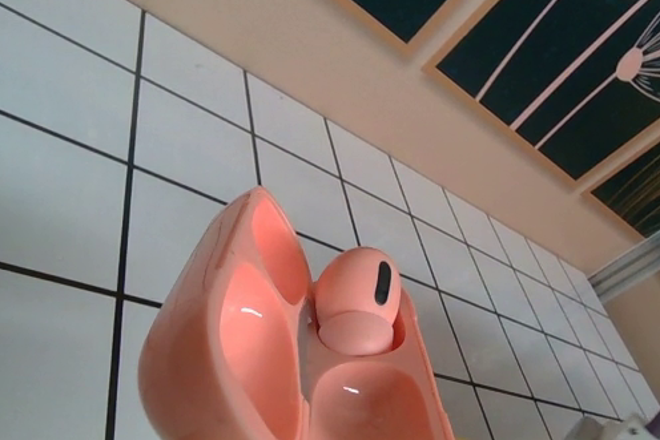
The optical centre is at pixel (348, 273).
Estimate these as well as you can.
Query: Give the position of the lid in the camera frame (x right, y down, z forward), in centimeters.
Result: (-1.4, 1.0, 5.7)
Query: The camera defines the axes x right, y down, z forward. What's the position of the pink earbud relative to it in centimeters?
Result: (0.2, 0.3, 8.7)
